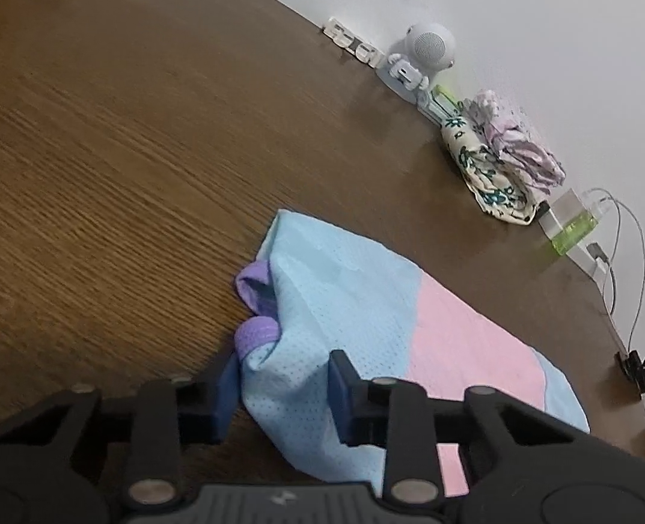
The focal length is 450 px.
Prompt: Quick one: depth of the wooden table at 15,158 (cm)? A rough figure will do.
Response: 17 cm

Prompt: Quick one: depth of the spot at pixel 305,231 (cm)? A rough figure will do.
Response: 23 cm

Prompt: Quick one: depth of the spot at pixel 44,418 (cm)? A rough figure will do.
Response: 8 cm

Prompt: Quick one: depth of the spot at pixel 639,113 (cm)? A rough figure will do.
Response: 68 cm

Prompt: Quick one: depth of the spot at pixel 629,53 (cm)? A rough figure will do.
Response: 62 cm

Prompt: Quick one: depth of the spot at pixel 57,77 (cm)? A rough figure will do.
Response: 22 cm

